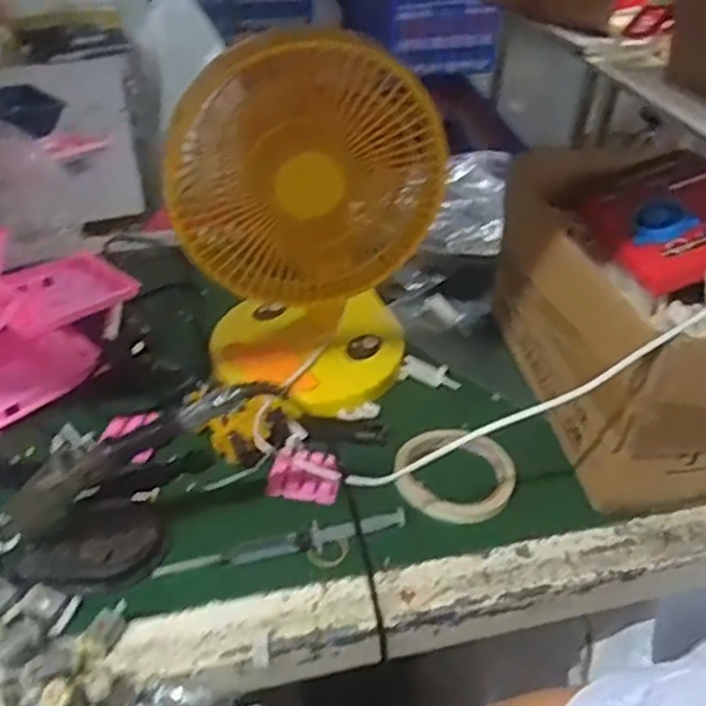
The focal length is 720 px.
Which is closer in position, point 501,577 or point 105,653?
point 105,653

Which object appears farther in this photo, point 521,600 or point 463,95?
point 463,95

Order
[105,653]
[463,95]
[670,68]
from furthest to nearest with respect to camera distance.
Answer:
[463,95], [670,68], [105,653]

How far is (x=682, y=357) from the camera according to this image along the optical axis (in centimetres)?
47.6

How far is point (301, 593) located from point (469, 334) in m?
0.364

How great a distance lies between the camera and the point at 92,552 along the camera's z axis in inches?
21.26

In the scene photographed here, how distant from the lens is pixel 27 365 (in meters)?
0.678

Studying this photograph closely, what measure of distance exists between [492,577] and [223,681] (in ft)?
0.661

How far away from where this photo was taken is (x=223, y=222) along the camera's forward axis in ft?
1.901

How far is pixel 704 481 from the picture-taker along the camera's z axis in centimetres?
58.1

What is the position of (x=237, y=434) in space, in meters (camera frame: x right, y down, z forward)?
(-0.098, 0.069, 0.614)

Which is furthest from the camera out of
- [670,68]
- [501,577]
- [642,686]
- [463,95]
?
[463,95]

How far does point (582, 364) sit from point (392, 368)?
0.204 m

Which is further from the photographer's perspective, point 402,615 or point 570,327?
point 570,327

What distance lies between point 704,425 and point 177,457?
42.7cm

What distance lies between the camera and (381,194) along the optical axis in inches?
23.26

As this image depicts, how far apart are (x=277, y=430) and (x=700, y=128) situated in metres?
1.081

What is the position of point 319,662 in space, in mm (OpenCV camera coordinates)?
(-23, 216, 503)

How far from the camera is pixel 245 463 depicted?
2.024 feet

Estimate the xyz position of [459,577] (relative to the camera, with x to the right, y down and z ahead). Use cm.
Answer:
(7.8, 16.4, 52.6)

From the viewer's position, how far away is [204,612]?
502 mm

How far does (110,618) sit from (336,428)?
0.806 ft

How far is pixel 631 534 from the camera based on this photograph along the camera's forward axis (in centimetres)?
55.7
